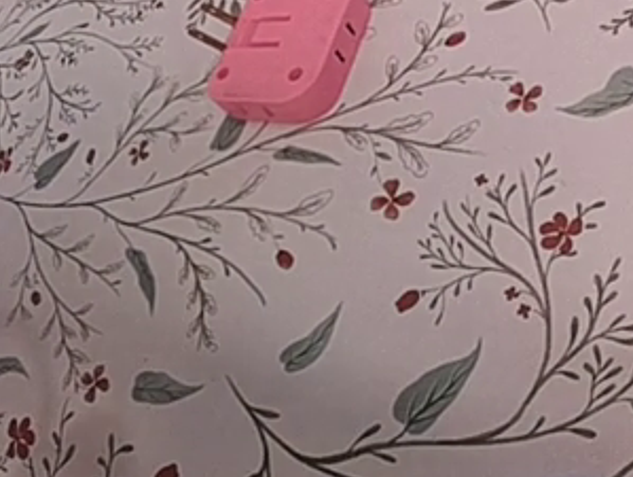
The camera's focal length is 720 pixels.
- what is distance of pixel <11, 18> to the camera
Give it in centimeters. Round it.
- About 44 cm.
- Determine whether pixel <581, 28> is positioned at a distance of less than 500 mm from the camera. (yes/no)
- Yes.
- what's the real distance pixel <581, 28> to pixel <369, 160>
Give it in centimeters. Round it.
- It's about 9 cm.
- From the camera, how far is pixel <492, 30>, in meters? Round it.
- About 0.24 m.
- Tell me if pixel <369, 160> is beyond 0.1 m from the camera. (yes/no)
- Yes.
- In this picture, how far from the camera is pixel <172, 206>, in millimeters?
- About 284 mm.
